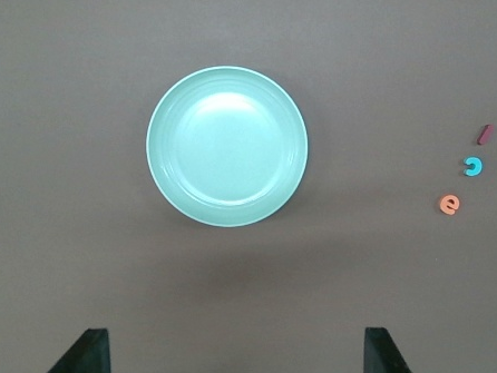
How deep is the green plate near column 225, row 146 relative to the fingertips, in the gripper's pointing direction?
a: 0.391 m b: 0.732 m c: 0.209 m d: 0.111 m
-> a
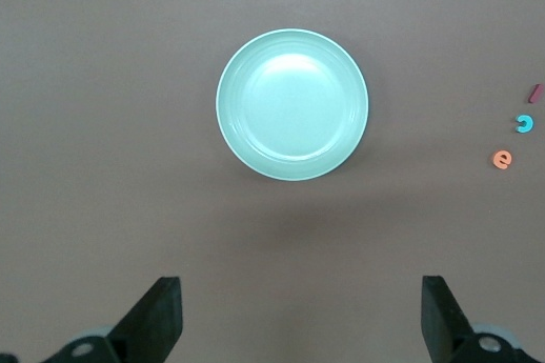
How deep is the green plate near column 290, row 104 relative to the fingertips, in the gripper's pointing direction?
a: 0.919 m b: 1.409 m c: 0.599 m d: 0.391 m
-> d
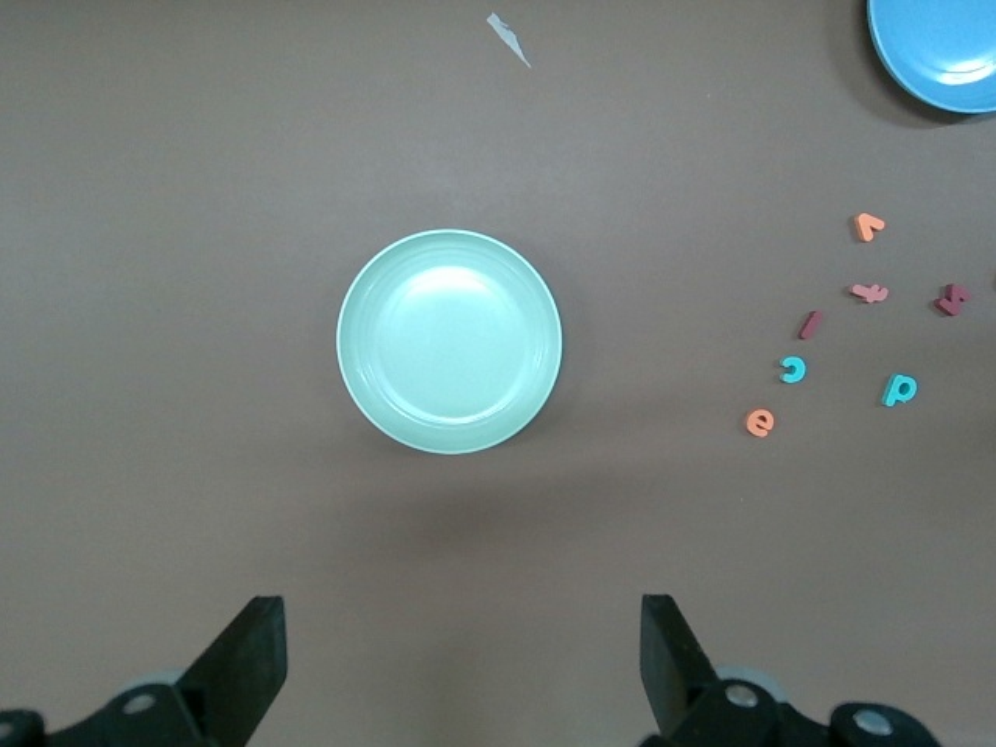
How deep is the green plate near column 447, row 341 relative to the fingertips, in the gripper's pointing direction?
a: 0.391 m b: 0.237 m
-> a
